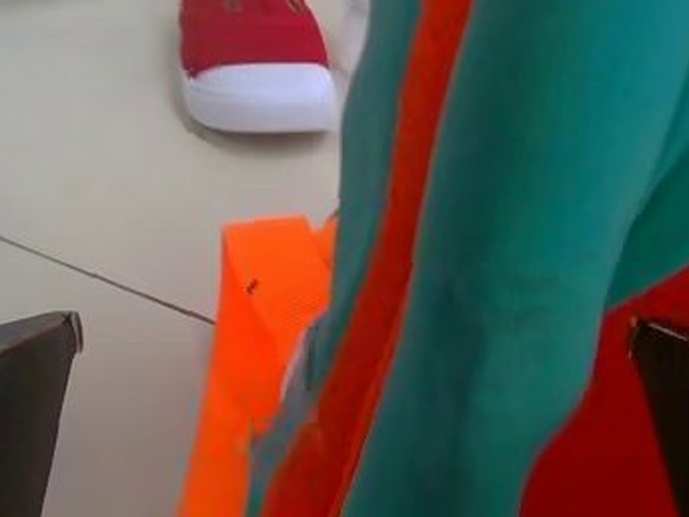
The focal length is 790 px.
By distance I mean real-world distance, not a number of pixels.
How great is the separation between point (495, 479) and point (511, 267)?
0.066 feet

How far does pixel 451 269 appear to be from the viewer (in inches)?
2.73

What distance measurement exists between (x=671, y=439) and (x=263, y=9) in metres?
0.300

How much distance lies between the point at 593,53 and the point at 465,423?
3.3 centimetres

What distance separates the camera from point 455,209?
0.226 ft

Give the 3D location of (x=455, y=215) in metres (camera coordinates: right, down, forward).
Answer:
(0.010, -0.004, 0.069)

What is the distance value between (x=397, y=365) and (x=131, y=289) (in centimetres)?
19.7

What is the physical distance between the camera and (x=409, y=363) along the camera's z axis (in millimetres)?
73

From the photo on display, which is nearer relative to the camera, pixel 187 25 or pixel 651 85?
pixel 651 85

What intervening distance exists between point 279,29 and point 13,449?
0.955ft

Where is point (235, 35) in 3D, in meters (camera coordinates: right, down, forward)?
(-0.047, -0.095, 0.338)

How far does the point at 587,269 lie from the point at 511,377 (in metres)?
0.011

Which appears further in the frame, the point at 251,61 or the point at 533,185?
the point at 251,61

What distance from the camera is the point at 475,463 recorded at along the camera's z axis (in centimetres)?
7.1

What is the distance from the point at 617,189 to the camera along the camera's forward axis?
68mm

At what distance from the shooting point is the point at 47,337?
90 millimetres

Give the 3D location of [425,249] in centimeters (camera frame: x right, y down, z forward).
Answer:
(0.7, -0.1, 7.1)

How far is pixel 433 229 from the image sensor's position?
70mm

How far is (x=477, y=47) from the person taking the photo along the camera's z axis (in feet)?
0.221

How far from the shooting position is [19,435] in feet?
0.258
